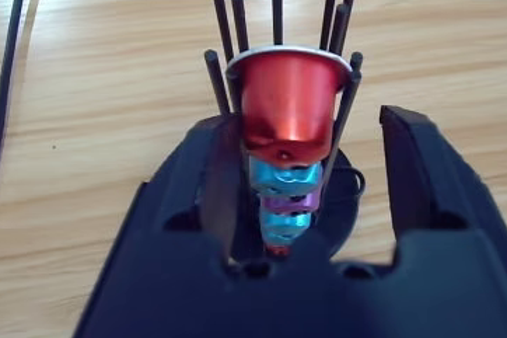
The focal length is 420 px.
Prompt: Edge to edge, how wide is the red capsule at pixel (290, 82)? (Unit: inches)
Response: It measures about 0.9 in.

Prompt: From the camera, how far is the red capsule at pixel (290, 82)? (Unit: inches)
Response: That's 3.9 in.

